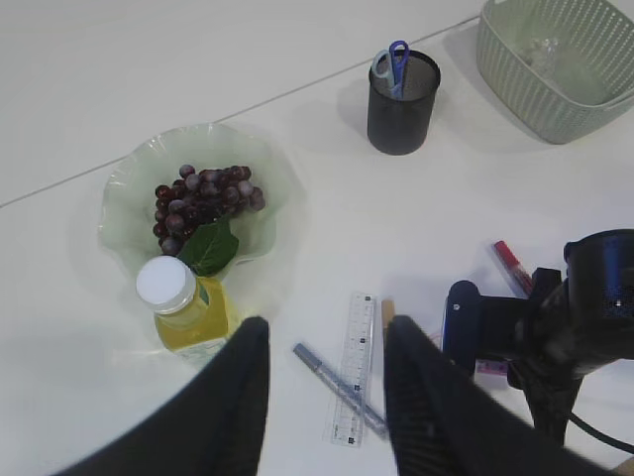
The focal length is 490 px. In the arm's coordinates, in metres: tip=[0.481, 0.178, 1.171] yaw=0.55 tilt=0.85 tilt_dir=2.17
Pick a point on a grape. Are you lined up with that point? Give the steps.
Grape: at (204, 190)
Going straight down, the gripper lands at: (344, 445)
Error right in the picture ≈ -0.149 m
Error up in the picture ≈ 0.251 m
Picture right, in the arm's axes = (cos(yaw), sin(yaw)) = (cos(0.55), sin(0.55)) = (0.853, 0.523)
Picture up, in the arm's axes = (-sin(yaw), cos(yaw)) = (-0.523, 0.853)
Move = error right · picture right + error up · picture up = -0.149 · (0.853, 0.523) + 0.251 · (-0.523, 0.853) = (-0.258, 0.136) m
Goal = tip + move = (0.481, 0.178) + (-0.258, 0.136) = (0.223, 0.314) m
Length of the move = √((-0.258)² + 0.136²) = 0.292 m
Lined up (within 0.02 m)? 0.292 ≥ 0.02, so no
